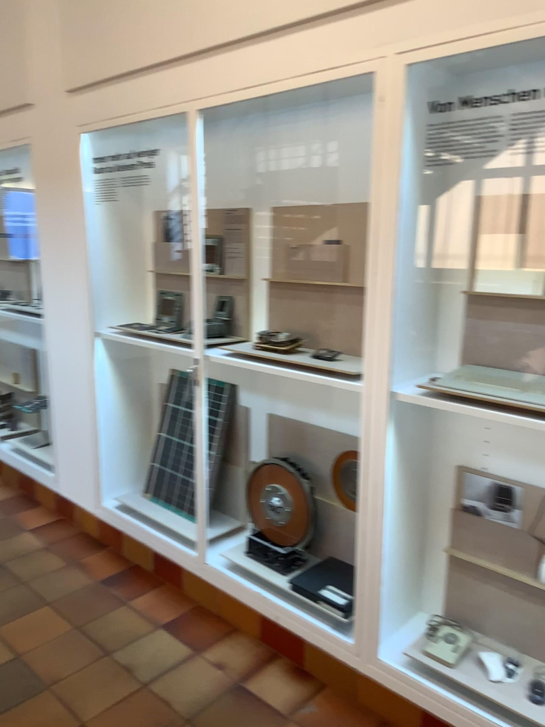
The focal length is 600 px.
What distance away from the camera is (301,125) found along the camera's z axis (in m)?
2.49

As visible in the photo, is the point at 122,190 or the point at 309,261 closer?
the point at 309,261

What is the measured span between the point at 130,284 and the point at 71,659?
186 centimetres

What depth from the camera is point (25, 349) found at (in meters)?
4.59

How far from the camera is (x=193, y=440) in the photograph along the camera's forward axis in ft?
8.66

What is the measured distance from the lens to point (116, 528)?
10.6ft

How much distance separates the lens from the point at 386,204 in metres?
1.84

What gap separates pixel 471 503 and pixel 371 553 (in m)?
0.41

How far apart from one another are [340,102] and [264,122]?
1.36 ft

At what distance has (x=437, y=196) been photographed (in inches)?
83.1

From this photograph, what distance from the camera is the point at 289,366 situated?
91.3 inches

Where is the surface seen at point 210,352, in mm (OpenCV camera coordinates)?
(-261, -14, 2564)

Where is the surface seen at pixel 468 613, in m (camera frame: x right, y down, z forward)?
(0.73, 0.95, 2.23)

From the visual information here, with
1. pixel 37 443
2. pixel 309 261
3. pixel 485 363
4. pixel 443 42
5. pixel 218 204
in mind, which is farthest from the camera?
pixel 37 443

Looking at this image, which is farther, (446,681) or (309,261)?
(309,261)

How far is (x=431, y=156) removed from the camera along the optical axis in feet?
6.86

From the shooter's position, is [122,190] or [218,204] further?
[122,190]

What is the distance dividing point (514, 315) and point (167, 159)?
2.01m

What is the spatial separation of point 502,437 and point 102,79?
2.28m

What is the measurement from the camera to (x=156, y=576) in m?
2.92

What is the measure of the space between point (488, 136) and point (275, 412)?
144 centimetres

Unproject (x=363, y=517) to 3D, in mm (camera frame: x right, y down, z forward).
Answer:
(312, 548, 2047)

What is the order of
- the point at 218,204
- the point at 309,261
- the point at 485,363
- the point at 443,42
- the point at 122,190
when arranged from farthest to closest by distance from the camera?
the point at 122,190, the point at 218,204, the point at 309,261, the point at 485,363, the point at 443,42
